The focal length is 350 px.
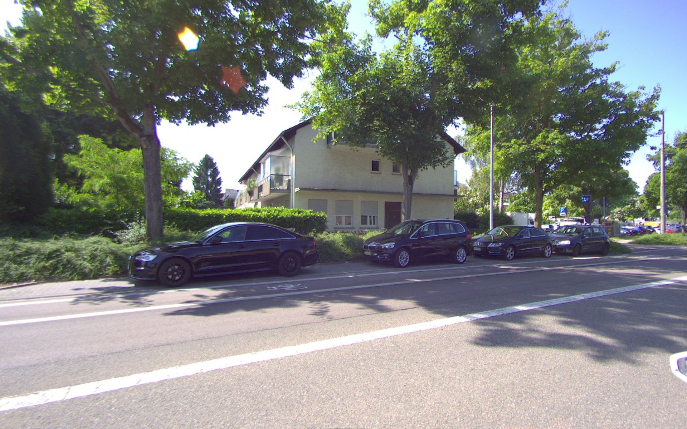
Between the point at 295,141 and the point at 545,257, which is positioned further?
the point at 295,141

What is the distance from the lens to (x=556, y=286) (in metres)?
7.66

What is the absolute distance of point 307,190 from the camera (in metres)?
22.1

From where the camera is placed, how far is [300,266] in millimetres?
9896

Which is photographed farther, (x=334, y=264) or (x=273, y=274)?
(x=334, y=264)

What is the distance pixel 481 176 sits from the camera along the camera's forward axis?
31.8m

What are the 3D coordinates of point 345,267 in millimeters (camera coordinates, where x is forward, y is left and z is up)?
(10943, 31, -1521)

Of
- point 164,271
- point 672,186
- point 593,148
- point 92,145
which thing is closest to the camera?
point 164,271

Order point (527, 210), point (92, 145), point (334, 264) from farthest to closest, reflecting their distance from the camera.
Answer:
point (527, 210), point (92, 145), point (334, 264)

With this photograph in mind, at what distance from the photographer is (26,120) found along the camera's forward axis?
1275 centimetres

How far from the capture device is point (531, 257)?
1495cm

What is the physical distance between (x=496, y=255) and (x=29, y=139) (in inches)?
741

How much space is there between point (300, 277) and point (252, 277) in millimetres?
1307

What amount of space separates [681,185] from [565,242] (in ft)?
72.0

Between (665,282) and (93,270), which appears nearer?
(665,282)

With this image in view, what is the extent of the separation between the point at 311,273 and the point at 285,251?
97 cm

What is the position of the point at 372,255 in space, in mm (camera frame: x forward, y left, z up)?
(12196, -909, -1271)

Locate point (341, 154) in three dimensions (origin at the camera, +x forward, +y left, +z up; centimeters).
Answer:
(2290, 30, 388)

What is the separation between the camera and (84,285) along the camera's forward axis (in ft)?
25.9

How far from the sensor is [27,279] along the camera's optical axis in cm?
843

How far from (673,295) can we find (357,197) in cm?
1765

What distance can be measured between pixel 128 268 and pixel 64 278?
138cm

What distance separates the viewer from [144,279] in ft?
28.6
